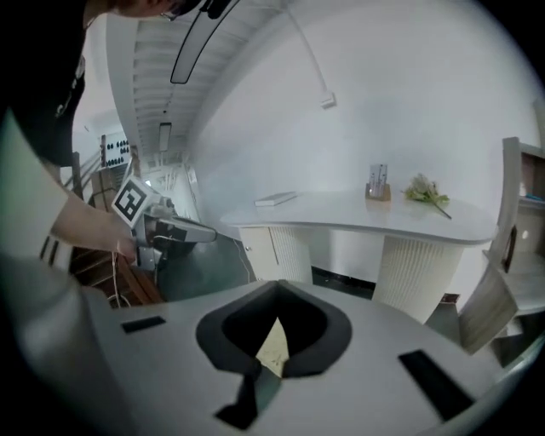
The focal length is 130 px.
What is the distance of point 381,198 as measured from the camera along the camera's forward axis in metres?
0.418

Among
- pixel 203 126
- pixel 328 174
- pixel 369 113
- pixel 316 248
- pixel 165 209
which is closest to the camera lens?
pixel 165 209

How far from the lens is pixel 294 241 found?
0.651m

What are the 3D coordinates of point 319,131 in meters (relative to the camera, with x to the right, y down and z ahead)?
(0.285, -0.547, 0.719)

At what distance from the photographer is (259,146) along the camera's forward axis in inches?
43.71

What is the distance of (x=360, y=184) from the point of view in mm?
666

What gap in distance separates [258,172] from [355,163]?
87.1 cm

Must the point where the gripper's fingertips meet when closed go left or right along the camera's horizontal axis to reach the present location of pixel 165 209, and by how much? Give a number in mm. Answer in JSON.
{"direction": "left", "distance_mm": 198}

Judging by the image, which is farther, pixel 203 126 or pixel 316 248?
pixel 203 126

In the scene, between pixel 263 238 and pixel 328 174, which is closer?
pixel 263 238

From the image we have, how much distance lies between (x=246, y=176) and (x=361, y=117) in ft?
3.842

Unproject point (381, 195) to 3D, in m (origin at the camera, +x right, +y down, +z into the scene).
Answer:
(0.413, -0.081, 0.414)

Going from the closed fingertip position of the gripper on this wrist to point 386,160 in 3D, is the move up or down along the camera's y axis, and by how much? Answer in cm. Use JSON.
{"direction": "up", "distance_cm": 35.0}

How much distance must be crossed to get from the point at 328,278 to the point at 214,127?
2.379 meters

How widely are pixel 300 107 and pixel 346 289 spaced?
4.701 feet

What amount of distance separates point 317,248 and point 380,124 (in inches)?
38.11

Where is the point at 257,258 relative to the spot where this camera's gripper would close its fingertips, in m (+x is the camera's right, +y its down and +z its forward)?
(-0.090, 0.176, 0.570)

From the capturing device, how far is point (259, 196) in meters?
1.332

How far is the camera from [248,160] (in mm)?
1278

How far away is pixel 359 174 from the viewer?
0.651 metres

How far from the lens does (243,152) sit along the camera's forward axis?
4.221 ft

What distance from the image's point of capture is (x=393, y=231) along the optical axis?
22.7 centimetres

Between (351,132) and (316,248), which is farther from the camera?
(316,248)

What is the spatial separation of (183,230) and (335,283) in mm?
1191

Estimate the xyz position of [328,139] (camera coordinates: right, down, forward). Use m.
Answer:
(0.330, -0.483, 0.703)

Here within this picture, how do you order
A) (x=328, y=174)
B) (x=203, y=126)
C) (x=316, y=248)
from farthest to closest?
1. (x=203, y=126)
2. (x=316, y=248)
3. (x=328, y=174)

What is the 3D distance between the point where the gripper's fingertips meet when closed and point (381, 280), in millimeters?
564
